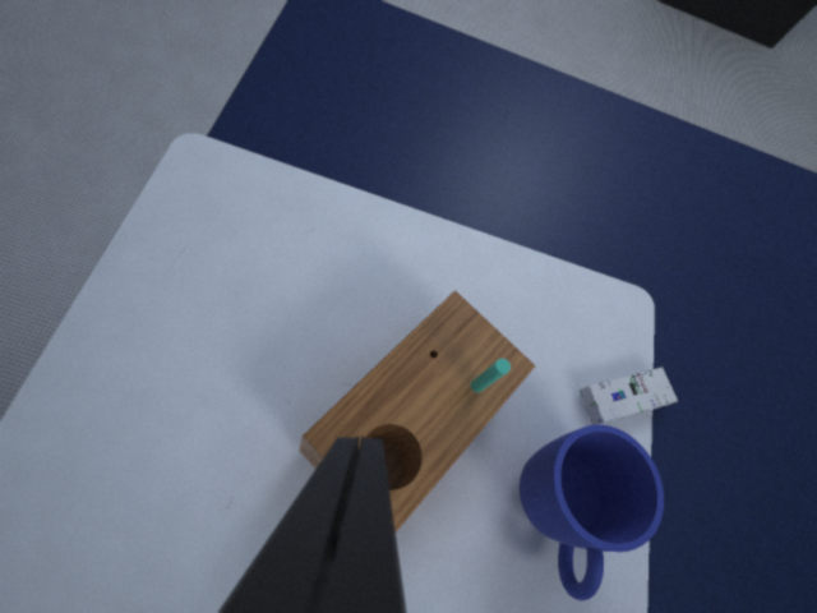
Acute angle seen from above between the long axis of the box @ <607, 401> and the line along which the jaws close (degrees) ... 18
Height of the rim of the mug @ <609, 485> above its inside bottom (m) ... 0.060
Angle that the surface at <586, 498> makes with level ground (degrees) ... 0
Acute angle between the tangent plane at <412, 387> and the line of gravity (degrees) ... 90
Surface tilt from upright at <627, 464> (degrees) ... 2
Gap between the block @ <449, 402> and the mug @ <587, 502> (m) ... 0.044
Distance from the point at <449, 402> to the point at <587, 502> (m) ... 0.145
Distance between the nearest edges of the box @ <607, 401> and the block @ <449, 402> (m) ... 0.067
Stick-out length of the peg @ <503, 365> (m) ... 0.044
